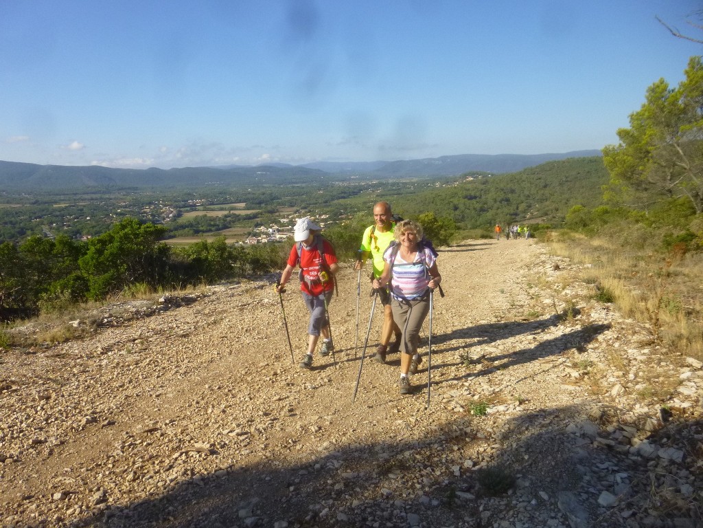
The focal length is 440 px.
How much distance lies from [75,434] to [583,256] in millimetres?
11679

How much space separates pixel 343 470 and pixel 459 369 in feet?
7.81

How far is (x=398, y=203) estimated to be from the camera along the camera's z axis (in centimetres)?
5722

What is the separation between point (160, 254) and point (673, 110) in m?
25.2

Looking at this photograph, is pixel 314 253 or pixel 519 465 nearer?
pixel 519 465

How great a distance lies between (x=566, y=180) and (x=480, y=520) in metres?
83.3

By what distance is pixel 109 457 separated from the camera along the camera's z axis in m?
3.71

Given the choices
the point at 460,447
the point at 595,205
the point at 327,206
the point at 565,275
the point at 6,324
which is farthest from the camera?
the point at 327,206

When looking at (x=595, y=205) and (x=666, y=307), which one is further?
(x=595, y=205)

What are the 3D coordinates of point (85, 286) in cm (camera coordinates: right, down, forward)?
(-666, 56, 1097)

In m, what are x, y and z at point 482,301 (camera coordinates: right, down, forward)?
(2.57, 0.73, 8.56)

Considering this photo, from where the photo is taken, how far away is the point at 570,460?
3.31m

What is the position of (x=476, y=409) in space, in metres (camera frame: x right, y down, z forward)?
(1.21, 1.41, 4.26)

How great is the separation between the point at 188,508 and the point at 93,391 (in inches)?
101

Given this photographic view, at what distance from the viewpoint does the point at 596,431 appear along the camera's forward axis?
364cm

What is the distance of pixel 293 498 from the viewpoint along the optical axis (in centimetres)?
314

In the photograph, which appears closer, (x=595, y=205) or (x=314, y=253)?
(x=314, y=253)

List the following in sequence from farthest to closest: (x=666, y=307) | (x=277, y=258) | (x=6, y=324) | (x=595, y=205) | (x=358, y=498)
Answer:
(x=595, y=205) → (x=277, y=258) → (x=6, y=324) → (x=666, y=307) → (x=358, y=498)

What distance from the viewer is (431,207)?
5812cm

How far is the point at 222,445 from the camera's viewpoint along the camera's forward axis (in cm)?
382

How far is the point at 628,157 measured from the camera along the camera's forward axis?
25.5m

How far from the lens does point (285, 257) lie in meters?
13.9

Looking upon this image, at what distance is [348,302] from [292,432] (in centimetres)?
501
